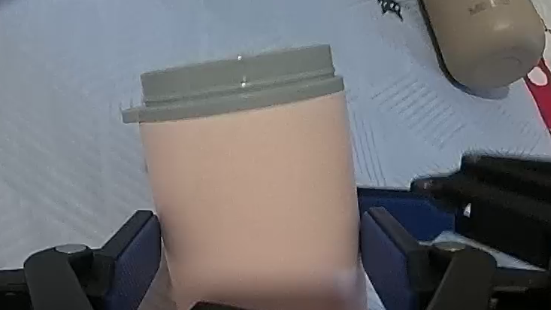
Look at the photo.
If a person looks straight into the lens, is the beige bottle near (475, 3) on their left side relative to the grey lid?
Yes
Would it be false to say the beige bottle near (475, 3) is to the left of the grey lid from the camera's view?
Yes
In top-left-origin pixel coordinates, would checking whether the y of the beige bottle near (475, 3) exceeds the y of the grey lid return true?
No
If depth is the z coordinate along the optical axis, pointing away from the lens, is the depth of the beige bottle near (475, 3) higher than that of the grey lid?
Yes
Is it correct to say that the grey lid sits farther from the camera than the beige bottle near (475, 3)?
No
Turn the image a quarter turn counterclockwise. Which of the grey lid or the beige bottle near (475, 3) would then be further right?
The grey lid
